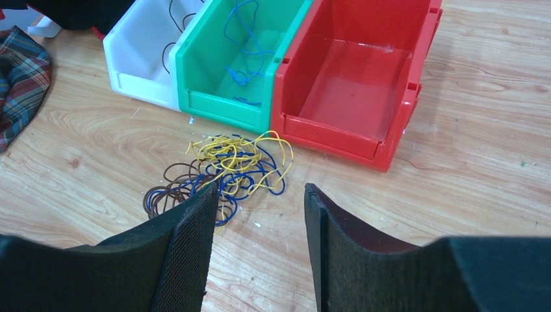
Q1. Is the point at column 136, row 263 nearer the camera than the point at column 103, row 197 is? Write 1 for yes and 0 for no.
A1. 1

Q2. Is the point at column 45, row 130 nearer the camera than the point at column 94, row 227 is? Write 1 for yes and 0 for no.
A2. 0

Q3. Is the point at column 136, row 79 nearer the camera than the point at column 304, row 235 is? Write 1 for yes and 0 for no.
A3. 0

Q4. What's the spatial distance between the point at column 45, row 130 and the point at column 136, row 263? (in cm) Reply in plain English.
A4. The distance separating the point at column 45, row 130 and the point at column 136, row 263 is roughly 48.4 cm.

